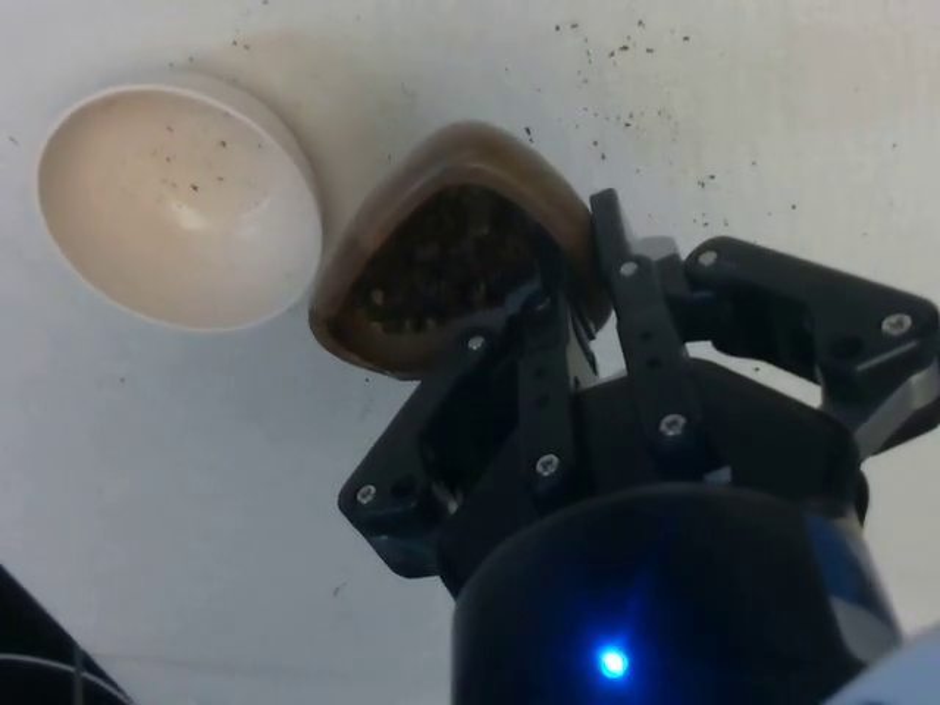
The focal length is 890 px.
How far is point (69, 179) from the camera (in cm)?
39.0
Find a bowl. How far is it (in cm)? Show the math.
Pixel: (176, 201)
Edge pixels: (52, 238), (312, 173)
Size in pixels = √((312 - 52)² + (238 - 173)²) = 268 px
Physical size ≈ 11.9 cm
Distance from the camera = focal length × physical size / size in pixels = 890 × 11.9 / 268 = 39.5 cm
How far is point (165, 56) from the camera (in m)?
0.392
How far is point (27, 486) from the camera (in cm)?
58.4
